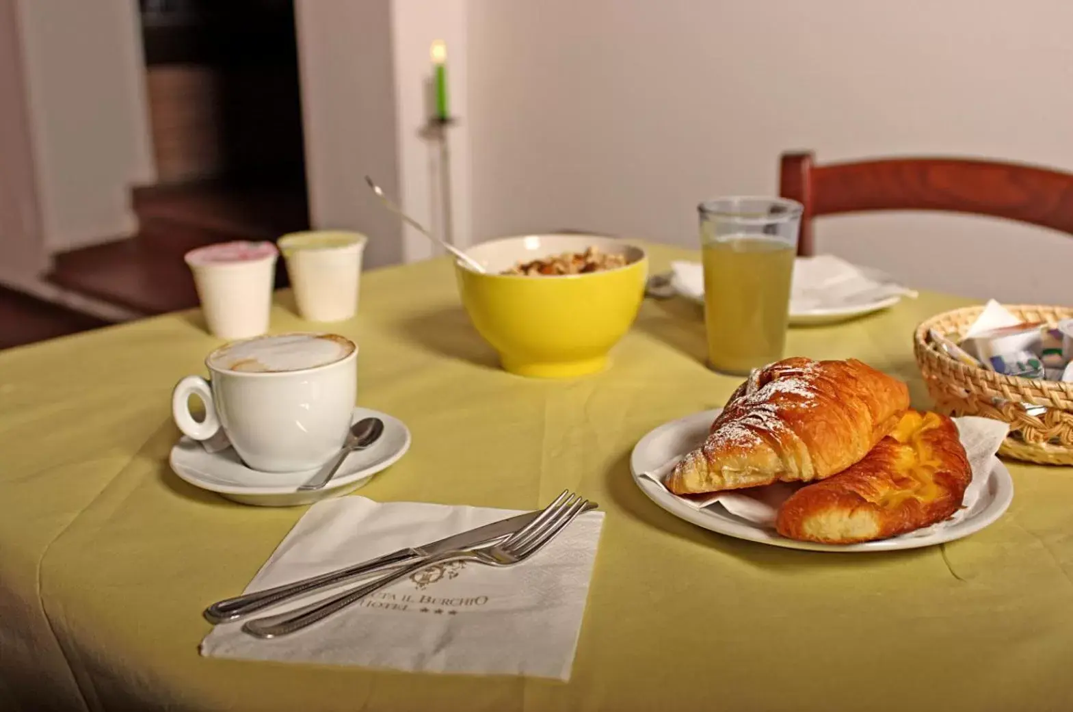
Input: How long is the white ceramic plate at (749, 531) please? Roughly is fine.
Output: I'd say 8 inches.
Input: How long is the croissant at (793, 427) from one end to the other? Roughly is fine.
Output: About 5 inches.
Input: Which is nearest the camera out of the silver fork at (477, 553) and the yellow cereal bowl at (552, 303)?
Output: The nearer one is the silver fork.
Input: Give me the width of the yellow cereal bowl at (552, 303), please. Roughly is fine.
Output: roughly 5 inches
